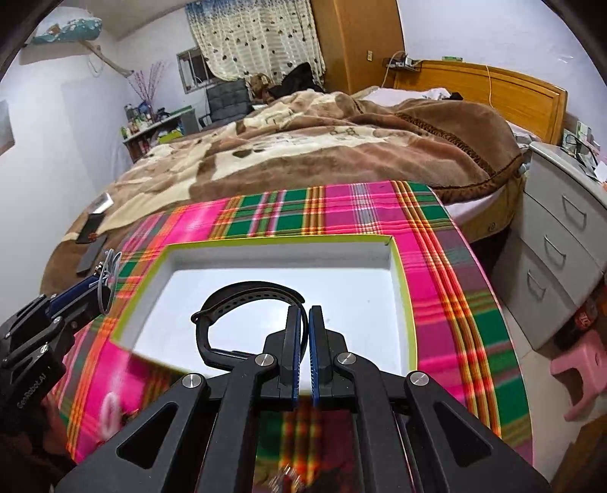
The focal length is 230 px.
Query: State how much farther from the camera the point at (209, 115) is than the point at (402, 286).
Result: about 1869 mm
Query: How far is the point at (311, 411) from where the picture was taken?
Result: about 146 mm
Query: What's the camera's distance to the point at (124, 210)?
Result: about 619 mm
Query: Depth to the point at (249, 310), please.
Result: about 223 mm
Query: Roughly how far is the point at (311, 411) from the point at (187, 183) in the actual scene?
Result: about 738 mm
